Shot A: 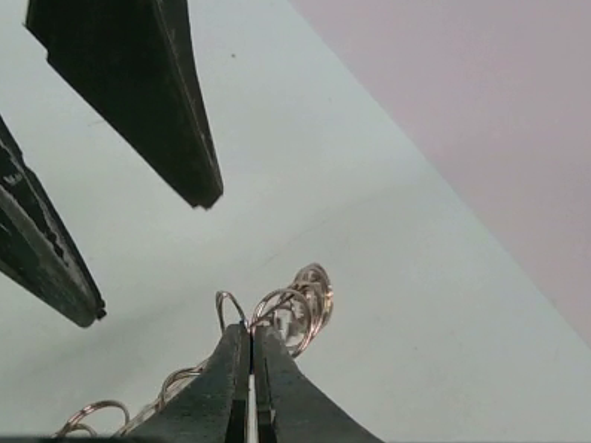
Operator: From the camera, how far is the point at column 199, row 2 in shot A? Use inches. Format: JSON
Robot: {"value_in": 29.7}
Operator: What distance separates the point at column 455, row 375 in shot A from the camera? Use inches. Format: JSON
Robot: {"value_in": 22.3}
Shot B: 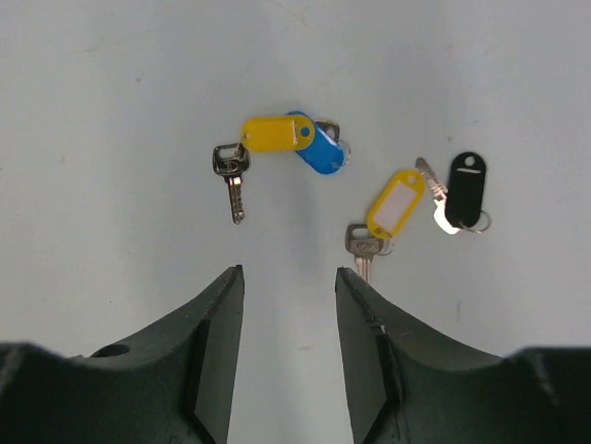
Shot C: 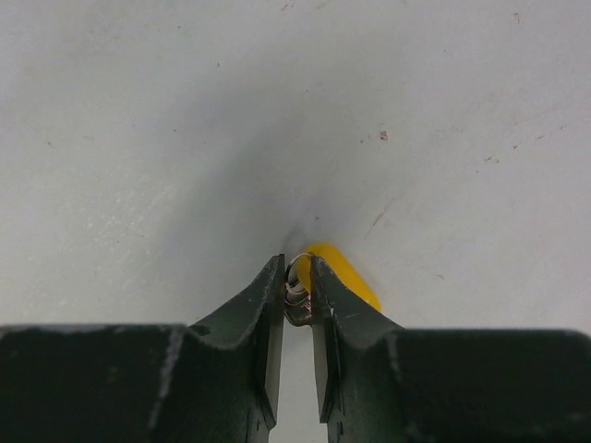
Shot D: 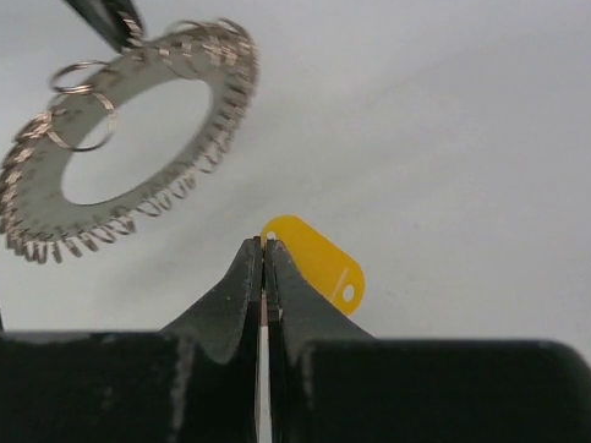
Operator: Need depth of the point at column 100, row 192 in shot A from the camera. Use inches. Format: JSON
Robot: {"value_in": 19.9}
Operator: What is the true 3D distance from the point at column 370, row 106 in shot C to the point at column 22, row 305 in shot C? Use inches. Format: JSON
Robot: {"value_in": 6.3}
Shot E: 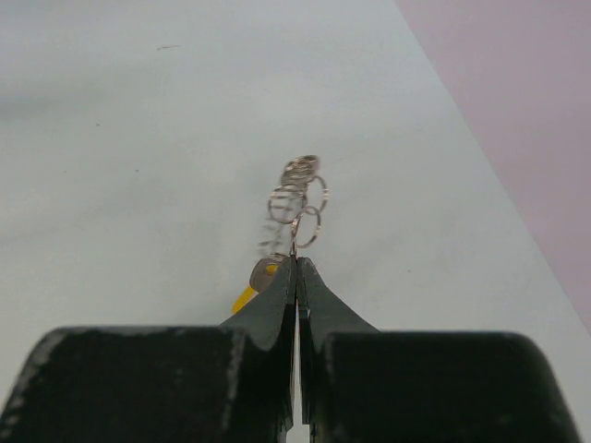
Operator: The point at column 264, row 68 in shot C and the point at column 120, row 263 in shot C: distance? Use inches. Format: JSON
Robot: {"value_in": 3.8}
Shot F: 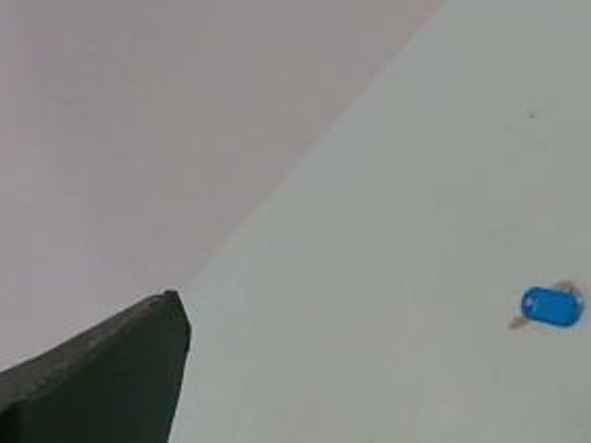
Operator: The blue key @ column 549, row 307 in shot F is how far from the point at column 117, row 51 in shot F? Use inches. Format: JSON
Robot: {"value_in": 18.8}
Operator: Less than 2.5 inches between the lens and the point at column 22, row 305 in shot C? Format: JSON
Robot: {"value": false}
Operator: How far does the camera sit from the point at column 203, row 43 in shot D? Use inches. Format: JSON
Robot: {"value_in": 8.0}
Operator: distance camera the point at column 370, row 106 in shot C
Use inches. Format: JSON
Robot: {"value_in": 6.2}
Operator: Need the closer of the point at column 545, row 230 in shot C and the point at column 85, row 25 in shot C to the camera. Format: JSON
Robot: {"value": "point at column 85, row 25 in shot C"}
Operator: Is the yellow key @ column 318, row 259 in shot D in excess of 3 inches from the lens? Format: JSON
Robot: {"value": true}
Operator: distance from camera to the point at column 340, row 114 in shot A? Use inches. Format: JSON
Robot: {"value_in": 29.4}
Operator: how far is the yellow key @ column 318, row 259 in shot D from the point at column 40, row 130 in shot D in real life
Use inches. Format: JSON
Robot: {"value_in": 4.5}
